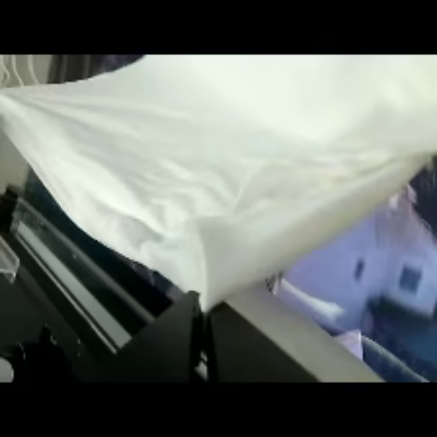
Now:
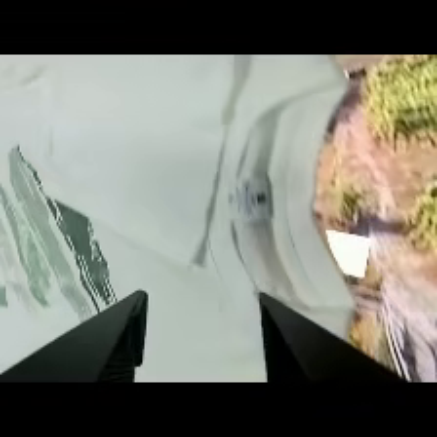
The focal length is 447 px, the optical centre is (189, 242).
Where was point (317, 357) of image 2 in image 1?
on the gripper
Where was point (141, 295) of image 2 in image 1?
on the gripper
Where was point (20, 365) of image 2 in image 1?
on the gripper
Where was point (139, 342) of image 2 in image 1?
on the gripper
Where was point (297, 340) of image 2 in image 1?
on the gripper
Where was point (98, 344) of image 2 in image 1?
on the gripper
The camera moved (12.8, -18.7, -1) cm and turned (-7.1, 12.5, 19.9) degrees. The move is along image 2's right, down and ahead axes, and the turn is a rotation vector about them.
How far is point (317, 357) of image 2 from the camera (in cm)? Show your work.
Same point in image 1: it moves with the camera, so can't triangulate
Estimated depth ≈ 11.0 cm
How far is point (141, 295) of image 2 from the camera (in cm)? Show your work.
Same point in image 1: it moves with the camera, so can't triangulate
Estimated depth ≈ 16.0 cm
